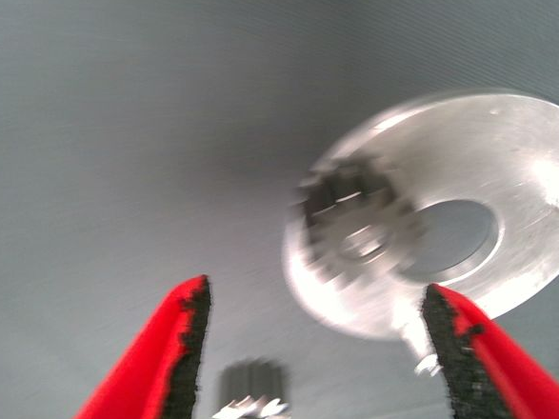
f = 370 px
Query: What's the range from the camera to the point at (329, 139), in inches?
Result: Around 5.3 inches.
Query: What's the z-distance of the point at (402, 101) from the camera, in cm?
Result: Around 12.7 centimetres.
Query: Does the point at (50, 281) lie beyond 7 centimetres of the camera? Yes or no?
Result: Yes.
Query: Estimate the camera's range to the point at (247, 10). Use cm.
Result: Around 10.8 centimetres.
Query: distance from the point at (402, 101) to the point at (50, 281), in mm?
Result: Around 167 millimetres.
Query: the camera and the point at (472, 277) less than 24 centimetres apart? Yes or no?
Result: Yes.
